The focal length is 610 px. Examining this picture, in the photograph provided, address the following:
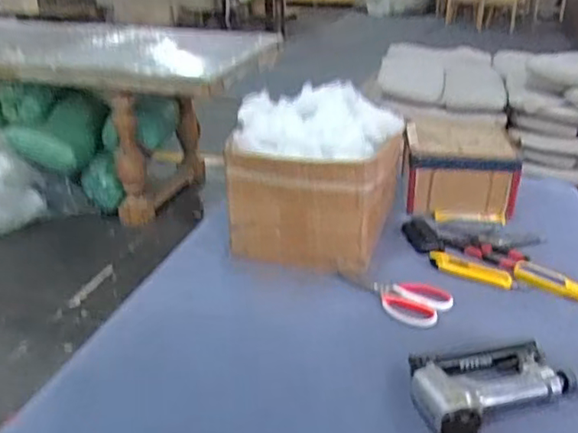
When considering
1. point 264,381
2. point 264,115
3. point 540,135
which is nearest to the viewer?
point 264,381

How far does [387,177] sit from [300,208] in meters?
0.152

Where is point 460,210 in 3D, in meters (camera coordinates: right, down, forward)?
(0.340, -0.012, 1.198)

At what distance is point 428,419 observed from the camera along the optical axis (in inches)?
26.85

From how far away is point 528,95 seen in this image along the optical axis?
79.73 inches

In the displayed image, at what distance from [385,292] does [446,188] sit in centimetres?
33.3

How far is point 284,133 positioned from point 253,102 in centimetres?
9.3

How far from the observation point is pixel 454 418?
2.139ft

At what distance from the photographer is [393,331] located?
0.857 metres

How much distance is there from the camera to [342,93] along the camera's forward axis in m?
1.085

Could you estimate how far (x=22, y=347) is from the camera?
2037 mm

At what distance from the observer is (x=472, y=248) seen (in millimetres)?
1073

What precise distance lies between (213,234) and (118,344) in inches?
13.68

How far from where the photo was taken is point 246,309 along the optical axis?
3.010 feet

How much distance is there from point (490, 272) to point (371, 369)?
11.99 inches

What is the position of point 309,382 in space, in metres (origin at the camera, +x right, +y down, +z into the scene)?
(0.028, 0.224, 0.815)

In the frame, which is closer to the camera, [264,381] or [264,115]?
[264,381]

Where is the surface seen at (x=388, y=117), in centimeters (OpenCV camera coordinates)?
(17.6, -17.4, 108.8)

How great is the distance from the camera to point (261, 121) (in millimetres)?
1049

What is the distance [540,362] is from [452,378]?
5.30 inches

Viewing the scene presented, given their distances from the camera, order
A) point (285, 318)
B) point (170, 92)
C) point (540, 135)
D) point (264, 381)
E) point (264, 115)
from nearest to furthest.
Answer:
point (264, 381) < point (285, 318) < point (264, 115) < point (540, 135) < point (170, 92)

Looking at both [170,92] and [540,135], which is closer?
[540,135]

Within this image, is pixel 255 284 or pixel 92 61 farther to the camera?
pixel 92 61
